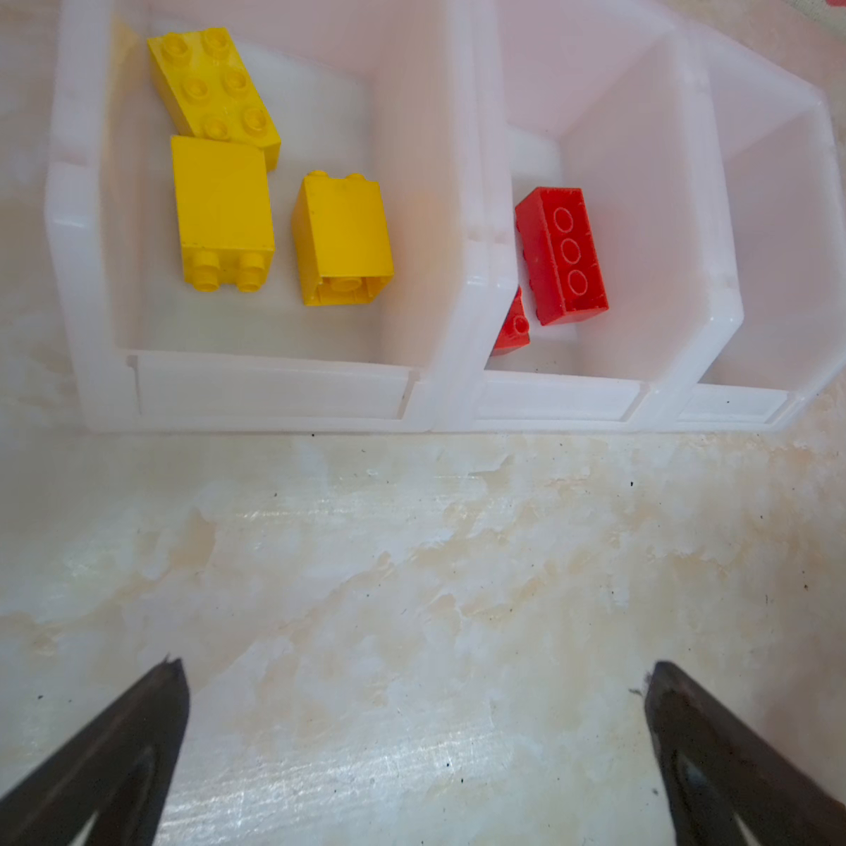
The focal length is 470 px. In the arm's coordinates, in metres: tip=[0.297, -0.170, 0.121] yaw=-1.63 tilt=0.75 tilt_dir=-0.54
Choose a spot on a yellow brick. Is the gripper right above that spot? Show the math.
Yellow brick: pixel (201, 77)
Spot straight below the gripper: (303, 597)
Gap right in the image ≈ -0.051 m
Gap up in the image ≈ 0.185 m
Image right, in the arm's axes = (cos(yaw), sin(yaw)) = (cos(-1.63), sin(-1.63)) = (-0.059, -0.998)
Image up, in the arm's axes = (-sin(yaw), cos(yaw)) = (0.998, -0.059)
Move = gap right × image right + gap up × image up = -0.051 × (-0.059, -0.998) + 0.185 × (0.998, -0.059) = (0.188, 0.040) m
Goal = tip + move = (0.297, -0.170) + (0.188, 0.040) = (0.485, -0.130) m
Length of the move = √(0.188² + 0.040²) = 0.192 m
Lined up (within 0.02 m)? 0.192 ≥ 0.02, so no
